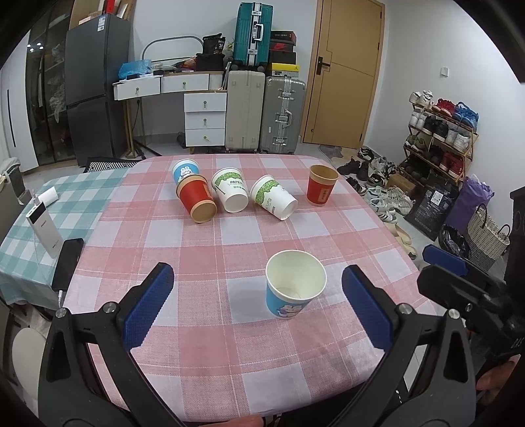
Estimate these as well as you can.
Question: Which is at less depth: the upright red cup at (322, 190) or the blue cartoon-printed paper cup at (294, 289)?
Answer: blue cartoon-printed paper cup

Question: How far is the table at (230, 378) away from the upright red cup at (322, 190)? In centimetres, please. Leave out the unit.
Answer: 41.0

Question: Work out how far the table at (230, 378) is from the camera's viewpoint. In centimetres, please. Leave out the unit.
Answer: 17.8

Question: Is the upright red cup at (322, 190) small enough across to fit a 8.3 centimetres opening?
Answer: yes

